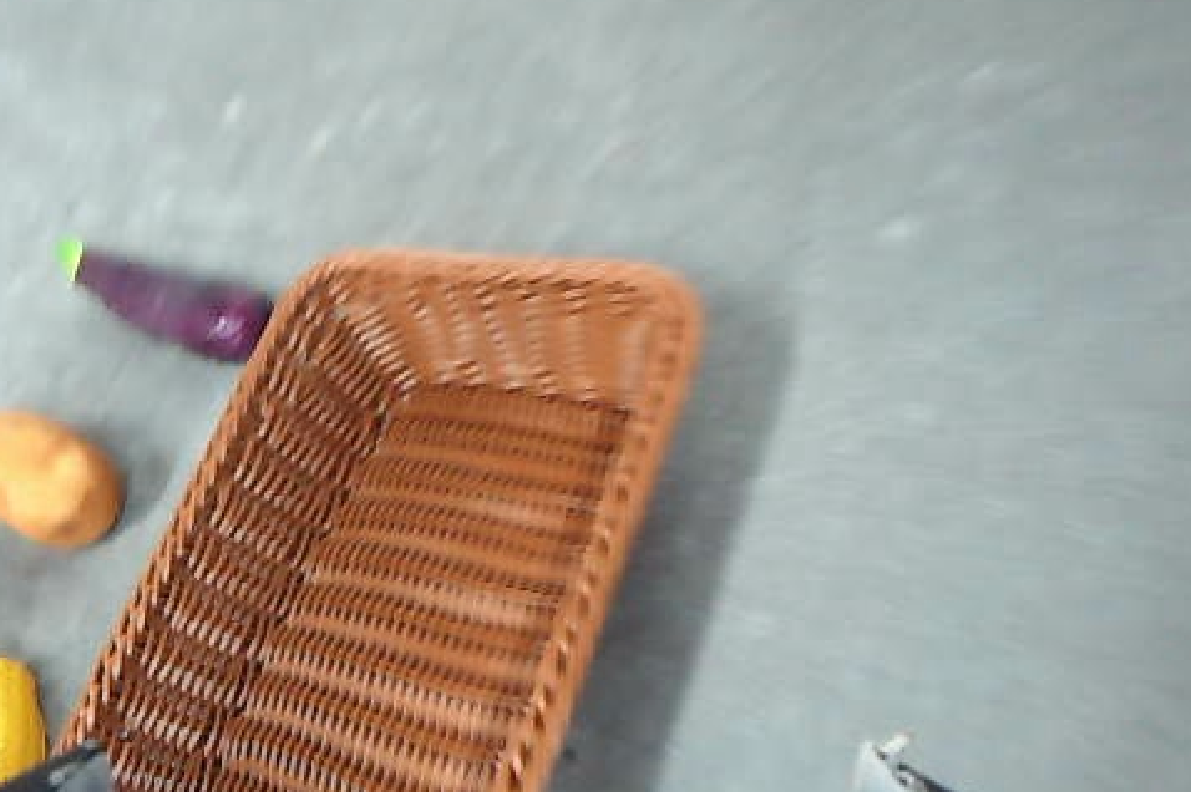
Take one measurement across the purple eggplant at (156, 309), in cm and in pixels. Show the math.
Actual size: about 3.2 cm
Endpoints: (150, 335), (167, 272)
Size in the image = sqrt((167 - 150)^2 + (335 - 272)^2) = 65 px
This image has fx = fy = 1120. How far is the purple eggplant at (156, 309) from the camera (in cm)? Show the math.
Depth = focal length * actual size / size in the image = 1120 * 3.2 / 65 = 55.1 cm
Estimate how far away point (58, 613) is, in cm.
53.5
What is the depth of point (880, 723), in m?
0.38
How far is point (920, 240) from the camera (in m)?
0.45
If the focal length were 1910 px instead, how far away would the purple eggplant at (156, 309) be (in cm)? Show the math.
Depth = focal length * actual size / size in the image = 1910 * 3.2 / 65 = 94.0 cm
